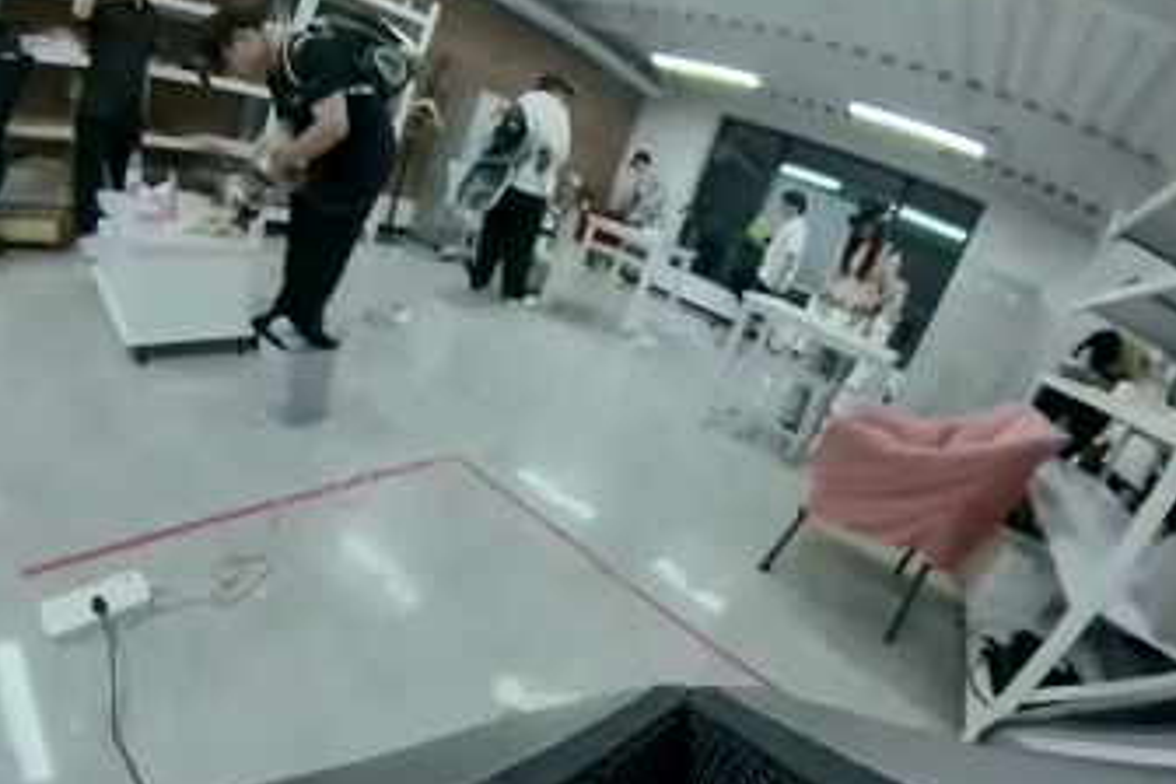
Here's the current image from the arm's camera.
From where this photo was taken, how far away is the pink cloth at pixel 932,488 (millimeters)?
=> approx. 1466 mm
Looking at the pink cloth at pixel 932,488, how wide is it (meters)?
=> approx. 0.662 m
